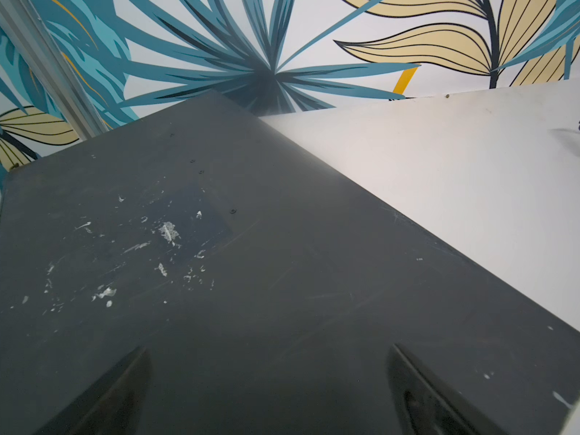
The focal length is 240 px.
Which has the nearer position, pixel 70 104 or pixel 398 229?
pixel 398 229

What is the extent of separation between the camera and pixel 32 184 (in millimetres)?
242

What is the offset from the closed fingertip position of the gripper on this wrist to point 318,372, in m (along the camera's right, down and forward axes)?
(0.023, 0.024, 0.031)

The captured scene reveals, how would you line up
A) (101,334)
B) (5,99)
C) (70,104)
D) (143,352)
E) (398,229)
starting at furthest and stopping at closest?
(70,104) → (5,99) → (398,229) → (101,334) → (143,352)

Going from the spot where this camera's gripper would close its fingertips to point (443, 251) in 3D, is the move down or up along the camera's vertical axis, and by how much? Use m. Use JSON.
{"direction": "up", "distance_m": 0.029}

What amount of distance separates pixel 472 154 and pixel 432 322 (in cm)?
24.0

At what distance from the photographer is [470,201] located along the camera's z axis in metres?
0.255

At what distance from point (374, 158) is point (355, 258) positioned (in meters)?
0.177

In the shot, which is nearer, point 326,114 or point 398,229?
point 398,229

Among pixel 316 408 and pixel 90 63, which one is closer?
pixel 316 408

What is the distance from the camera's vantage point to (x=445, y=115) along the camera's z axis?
35.8 centimetres

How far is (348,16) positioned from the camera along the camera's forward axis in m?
0.335

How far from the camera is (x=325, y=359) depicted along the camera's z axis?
130 millimetres

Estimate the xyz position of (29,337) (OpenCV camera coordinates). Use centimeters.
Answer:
(-16.6, 7.2, 14.0)

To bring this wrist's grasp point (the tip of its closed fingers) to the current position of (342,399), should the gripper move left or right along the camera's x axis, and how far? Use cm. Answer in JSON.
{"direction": "right", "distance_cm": 3.3}

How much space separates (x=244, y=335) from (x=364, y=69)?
0.393 m

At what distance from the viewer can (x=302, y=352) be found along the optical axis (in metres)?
0.133

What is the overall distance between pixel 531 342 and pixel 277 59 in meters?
0.383

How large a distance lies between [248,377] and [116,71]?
43.1cm

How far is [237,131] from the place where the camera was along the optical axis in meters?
0.282

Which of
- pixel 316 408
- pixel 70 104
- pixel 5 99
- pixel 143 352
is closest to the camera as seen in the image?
pixel 143 352

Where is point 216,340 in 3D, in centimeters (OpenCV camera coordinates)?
(-4.3, 6.6, 13.7)

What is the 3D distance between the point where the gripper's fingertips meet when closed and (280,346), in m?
0.043

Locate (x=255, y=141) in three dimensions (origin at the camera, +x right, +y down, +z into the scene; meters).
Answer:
(-0.040, -0.078, 0.264)

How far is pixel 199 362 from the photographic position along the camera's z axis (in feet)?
0.427

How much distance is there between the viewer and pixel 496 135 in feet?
1.054

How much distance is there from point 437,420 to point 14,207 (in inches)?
14.07
